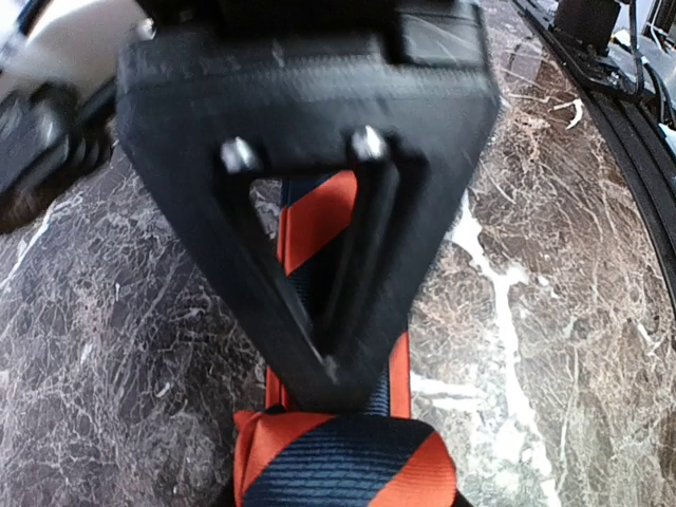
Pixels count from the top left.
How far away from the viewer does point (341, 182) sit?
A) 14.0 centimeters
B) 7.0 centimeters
A)

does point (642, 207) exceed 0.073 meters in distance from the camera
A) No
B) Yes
B)

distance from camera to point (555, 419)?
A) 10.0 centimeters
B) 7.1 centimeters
A)

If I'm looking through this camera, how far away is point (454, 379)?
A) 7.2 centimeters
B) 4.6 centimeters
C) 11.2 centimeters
C)

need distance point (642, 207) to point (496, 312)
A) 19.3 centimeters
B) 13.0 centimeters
B)

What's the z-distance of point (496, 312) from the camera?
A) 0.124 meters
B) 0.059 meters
A)

